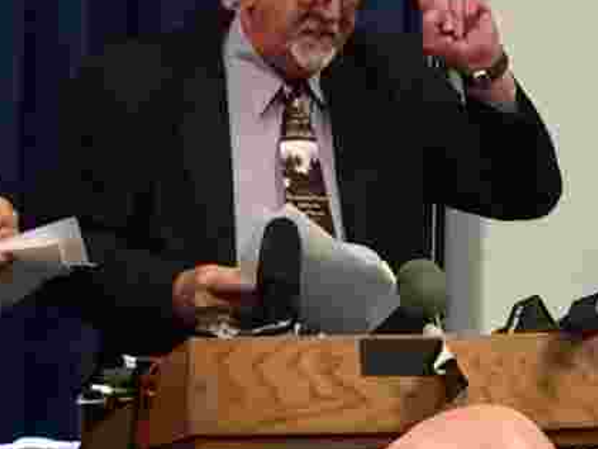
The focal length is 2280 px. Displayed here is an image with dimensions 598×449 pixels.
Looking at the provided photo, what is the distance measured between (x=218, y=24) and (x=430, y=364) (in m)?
0.89

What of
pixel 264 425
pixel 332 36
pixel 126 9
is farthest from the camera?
pixel 126 9

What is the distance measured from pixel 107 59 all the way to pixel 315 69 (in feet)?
1.09

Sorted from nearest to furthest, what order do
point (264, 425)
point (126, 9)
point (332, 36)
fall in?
point (264, 425) < point (332, 36) < point (126, 9)

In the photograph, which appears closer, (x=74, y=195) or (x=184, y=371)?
(x=184, y=371)

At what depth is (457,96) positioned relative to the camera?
144 inches

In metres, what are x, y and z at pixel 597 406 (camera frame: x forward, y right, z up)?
(3.00, 0.39, -0.24)

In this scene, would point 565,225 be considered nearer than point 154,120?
No

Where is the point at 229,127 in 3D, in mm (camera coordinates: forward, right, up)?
(3477, -105, 148)

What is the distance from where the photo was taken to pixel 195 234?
135 inches

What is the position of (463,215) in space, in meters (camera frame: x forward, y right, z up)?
(4.60, 0.33, 0.02)

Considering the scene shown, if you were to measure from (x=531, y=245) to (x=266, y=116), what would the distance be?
4.05 feet

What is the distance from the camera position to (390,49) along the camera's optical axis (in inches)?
143

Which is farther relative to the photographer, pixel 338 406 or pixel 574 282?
pixel 574 282

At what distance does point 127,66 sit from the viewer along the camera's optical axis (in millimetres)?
3519

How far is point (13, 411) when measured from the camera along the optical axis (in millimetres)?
4095

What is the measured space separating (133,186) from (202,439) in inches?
28.4

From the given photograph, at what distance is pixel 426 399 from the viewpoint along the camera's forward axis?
2.91 metres

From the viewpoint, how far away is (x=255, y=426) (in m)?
2.84

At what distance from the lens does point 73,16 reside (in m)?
4.13

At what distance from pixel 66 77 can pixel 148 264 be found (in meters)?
0.93

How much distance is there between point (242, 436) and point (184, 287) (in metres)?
0.39

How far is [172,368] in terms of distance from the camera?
2.91m
